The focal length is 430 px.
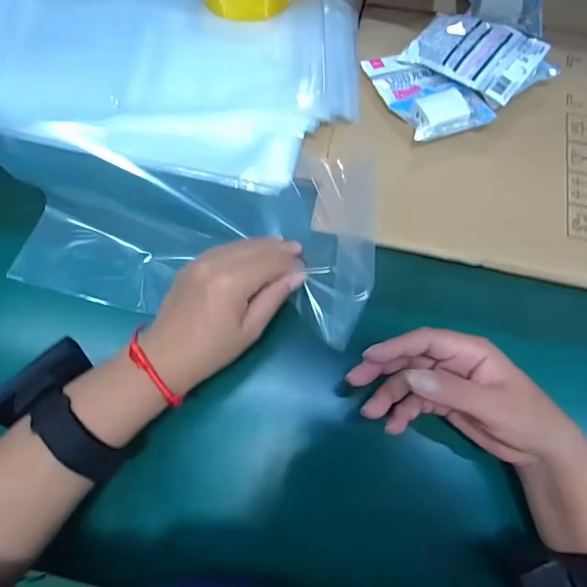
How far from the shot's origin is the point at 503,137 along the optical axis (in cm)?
43.4

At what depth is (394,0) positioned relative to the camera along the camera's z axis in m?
0.508

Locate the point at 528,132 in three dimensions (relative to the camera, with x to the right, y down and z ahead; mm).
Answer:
(245, -170, 437)

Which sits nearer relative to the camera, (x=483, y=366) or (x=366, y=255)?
(x=483, y=366)

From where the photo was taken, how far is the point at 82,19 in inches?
18.53

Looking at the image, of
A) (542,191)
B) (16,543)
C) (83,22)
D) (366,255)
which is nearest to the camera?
(16,543)

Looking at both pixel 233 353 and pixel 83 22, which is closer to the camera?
pixel 233 353

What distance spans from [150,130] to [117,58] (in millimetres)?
108

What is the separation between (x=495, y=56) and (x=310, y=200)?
251mm

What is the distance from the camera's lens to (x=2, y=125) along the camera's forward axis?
41.2cm

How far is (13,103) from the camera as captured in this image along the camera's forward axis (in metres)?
0.428

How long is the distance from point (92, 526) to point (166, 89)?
0.402 metres

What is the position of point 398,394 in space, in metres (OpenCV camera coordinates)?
(0.076, 0.070, 0.317)

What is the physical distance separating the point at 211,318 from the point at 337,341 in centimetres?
10.2

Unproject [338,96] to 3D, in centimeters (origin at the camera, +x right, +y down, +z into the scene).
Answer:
(4.8, -21.1, 44.4)

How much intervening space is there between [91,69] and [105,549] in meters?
0.447

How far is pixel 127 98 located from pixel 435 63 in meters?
0.327

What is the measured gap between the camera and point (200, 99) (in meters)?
0.445

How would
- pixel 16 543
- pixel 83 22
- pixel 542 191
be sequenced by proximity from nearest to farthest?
1. pixel 16 543
2. pixel 542 191
3. pixel 83 22

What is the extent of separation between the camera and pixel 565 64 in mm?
471

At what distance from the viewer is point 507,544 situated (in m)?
0.341

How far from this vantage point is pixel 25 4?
47.4cm

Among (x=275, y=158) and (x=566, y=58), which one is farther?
(x=566, y=58)
